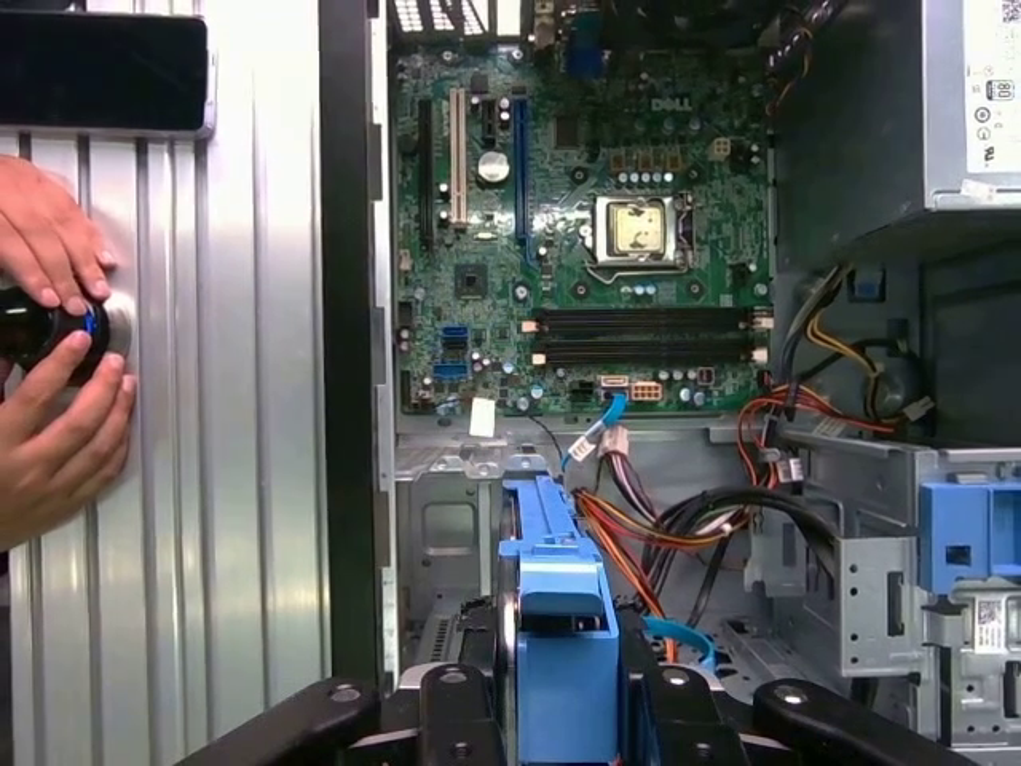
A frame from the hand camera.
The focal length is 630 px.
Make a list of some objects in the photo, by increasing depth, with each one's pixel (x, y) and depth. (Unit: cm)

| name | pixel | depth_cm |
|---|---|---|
| computer processor | [642, 232] | 41.3 |
| green computer motherboard | [565, 243] | 41.5 |
| black smartphone | [70, 72] | 41.9 |

